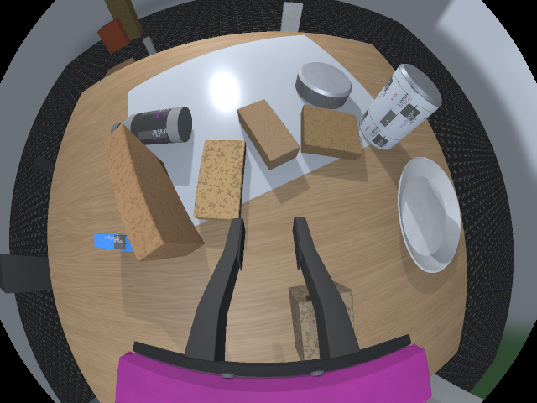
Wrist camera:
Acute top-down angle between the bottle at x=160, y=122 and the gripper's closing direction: 4 degrees
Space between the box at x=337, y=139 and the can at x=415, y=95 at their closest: 0.6 inches
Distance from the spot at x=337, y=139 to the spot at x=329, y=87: 3.2 inches
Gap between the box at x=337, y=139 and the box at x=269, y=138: 0.4 inches
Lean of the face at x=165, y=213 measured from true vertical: 0 degrees
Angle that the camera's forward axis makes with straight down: 13 degrees
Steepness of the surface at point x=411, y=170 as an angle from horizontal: 41 degrees
